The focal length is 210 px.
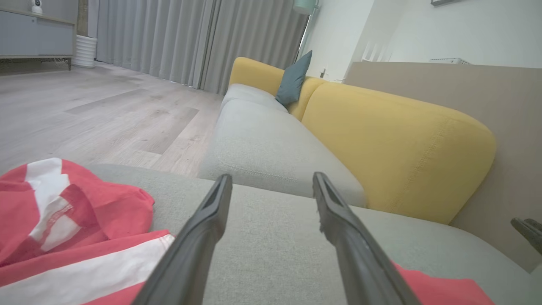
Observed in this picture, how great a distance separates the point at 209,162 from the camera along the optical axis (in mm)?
625

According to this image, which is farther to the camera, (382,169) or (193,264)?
(382,169)

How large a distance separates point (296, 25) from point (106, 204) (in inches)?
152.04

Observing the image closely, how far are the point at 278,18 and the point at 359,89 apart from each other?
9.407ft

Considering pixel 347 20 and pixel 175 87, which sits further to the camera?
pixel 175 87

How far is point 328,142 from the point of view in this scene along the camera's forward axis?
1140mm

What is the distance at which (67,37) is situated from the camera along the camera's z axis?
203.7cm

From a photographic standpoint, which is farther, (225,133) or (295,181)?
(225,133)

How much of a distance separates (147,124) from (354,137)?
141.8cm

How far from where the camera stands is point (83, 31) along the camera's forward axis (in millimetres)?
2421

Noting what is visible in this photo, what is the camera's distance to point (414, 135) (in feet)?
2.121

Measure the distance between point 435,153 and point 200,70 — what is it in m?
3.490

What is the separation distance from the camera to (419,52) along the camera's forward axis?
1.406m

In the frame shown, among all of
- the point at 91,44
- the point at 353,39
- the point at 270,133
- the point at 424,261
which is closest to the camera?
the point at 424,261

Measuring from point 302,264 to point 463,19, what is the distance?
1688mm

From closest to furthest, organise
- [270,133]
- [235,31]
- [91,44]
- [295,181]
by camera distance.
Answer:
[295,181], [270,133], [91,44], [235,31]

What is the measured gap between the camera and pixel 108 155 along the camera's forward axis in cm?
101.2

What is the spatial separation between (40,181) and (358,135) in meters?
0.956

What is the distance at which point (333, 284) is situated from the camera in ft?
0.867

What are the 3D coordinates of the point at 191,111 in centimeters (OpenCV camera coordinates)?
(-82.8, -52.3, 212.7)

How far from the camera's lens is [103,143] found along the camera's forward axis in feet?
3.564

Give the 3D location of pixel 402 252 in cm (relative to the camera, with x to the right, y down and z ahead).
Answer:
(23.9, 16.5, 36.9)

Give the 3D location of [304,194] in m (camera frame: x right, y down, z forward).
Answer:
(0.101, 0.099, 0.634)
